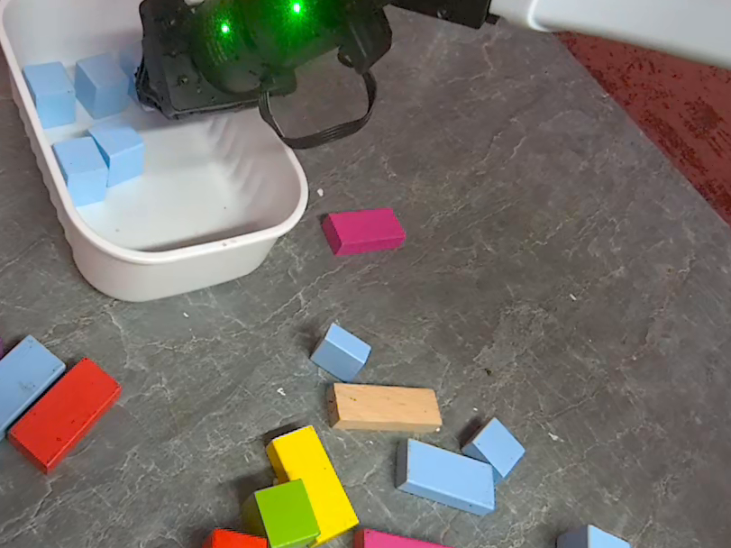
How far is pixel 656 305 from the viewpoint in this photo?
61.8 centimetres

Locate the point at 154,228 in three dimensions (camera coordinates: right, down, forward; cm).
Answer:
(-15.2, -3.1, 41.7)

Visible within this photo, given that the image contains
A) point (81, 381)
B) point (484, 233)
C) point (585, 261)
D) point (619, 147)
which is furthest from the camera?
point (619, 147)

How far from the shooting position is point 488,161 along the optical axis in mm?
637

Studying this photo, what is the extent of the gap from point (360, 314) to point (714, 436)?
11.98 inches

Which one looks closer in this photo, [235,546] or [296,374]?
[235,546]

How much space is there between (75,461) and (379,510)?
186mm

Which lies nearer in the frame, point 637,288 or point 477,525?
point 477,525

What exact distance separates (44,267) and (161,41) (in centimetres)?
15.2

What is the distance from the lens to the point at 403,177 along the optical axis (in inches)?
22.52

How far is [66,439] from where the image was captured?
0.30 meters

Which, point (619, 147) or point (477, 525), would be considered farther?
point (619, 147)

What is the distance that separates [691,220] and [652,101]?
0.575 feet

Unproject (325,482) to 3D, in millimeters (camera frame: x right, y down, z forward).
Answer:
(-26, 116, 357)

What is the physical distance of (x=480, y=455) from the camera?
1.386 ft

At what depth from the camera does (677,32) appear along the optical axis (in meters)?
0.27

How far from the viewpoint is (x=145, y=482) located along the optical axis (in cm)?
32.1

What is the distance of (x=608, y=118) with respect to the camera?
2.557 feet

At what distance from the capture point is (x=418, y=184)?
57.4cm

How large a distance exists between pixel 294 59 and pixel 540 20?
4.58 inches

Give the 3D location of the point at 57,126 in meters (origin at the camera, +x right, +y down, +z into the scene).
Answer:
(-0.233, -0.105, 0.427)

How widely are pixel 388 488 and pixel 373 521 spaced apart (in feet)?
0.08

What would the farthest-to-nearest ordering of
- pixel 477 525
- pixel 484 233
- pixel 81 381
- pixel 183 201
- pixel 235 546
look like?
pixel 484 233 > pixel 183 201 > pixel 477 525 > pixel 81 381 > pixel 235 546
